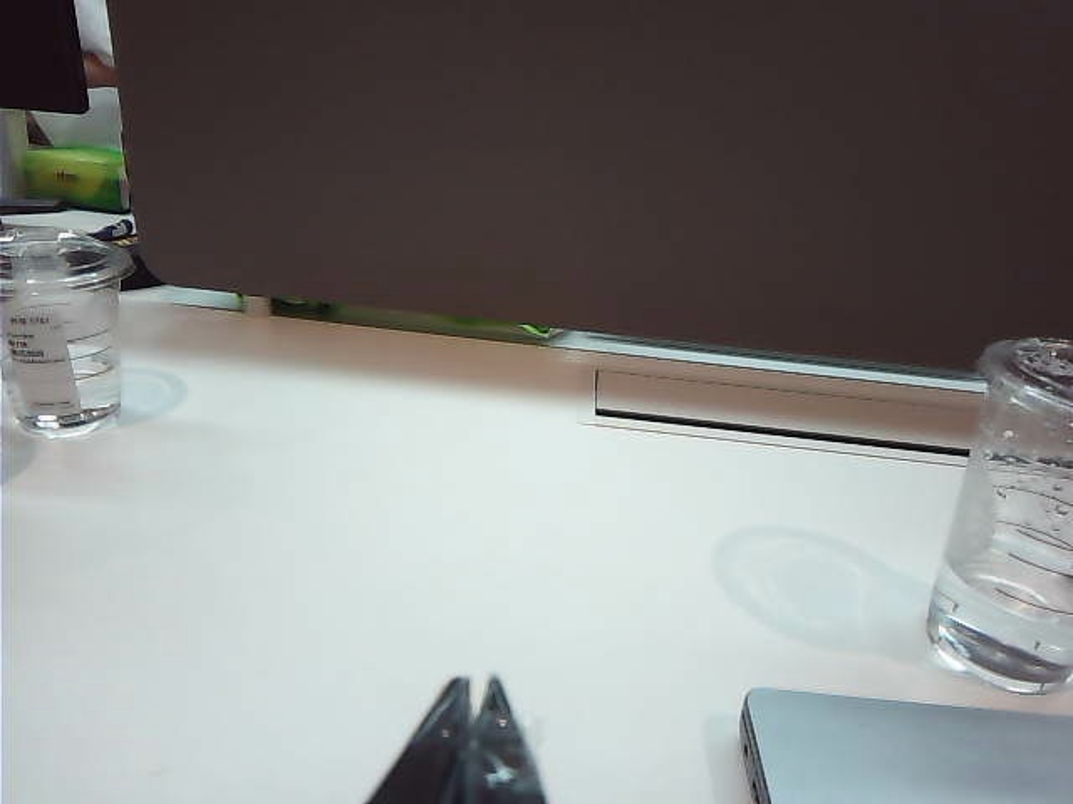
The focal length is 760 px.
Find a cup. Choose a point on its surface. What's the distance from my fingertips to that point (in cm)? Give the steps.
Where the fingertips would meet: at (476, 708), depth ~ 9.5 cm
Cup: at (61, 275), depth ~ 43.6 cm
Ahead = object depth - fingertip depth = 43.6 - 9.5 = 34.1 cm
Right of the fingertips ~ -27.0 cm
Down from the fingertips ~ -11.1 cm
Straight-line distance = sqrt(ahead**2 + right**2 + down**2) = sqrt(34.1**2 + (-27.0)**2 + (-11.1)**2) = 44.9 cm
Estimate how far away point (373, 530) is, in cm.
41.7
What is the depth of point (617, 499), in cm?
46.8
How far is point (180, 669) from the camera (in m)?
0.32
